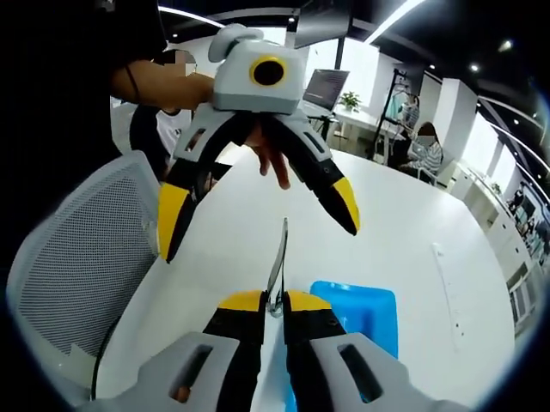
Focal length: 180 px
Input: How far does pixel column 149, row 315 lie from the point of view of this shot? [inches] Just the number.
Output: 6.8
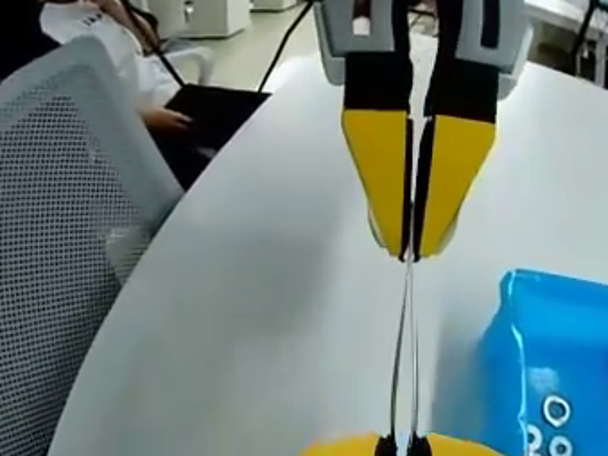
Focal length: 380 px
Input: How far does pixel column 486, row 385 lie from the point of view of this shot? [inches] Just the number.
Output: 6.8
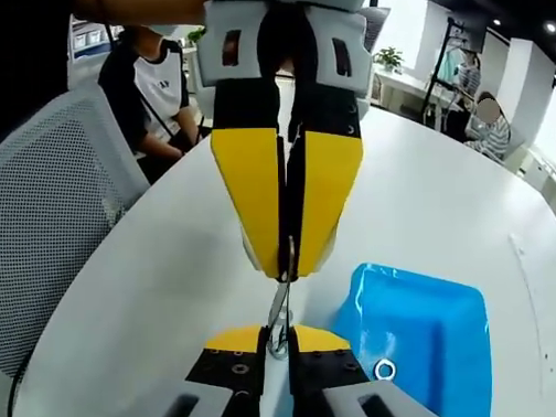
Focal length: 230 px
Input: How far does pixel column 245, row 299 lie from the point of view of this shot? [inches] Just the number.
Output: 6.8
